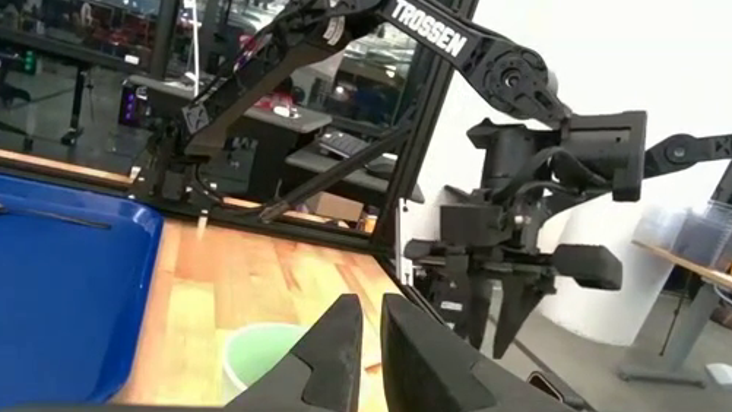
Relative to the hand, does the pale green cup fall on the left or right?
Answer: left
Give the along-axis distance from the fingertip plane to the pale green cup. Answer in mm.
Answer: 152mm
